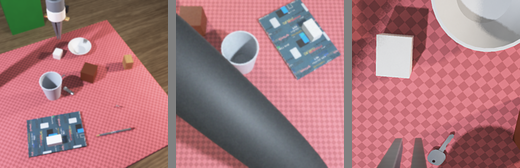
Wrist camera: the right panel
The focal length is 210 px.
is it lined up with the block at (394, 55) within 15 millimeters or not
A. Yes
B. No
B. No
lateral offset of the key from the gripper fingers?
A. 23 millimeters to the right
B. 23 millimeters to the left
A. 23 millimeters to the right
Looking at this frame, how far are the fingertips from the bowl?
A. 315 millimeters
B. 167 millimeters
B. 167 millimeters
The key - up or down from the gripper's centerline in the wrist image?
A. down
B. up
A. down
